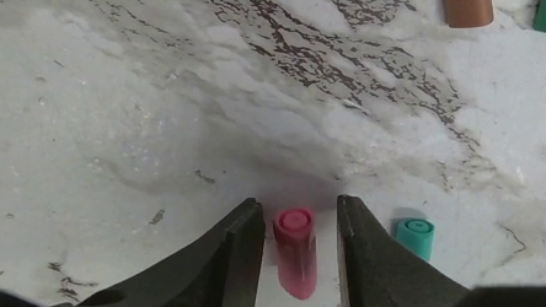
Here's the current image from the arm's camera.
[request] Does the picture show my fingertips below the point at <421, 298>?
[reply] no
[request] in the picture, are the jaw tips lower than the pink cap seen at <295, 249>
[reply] no
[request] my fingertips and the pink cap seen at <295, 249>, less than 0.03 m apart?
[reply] yes
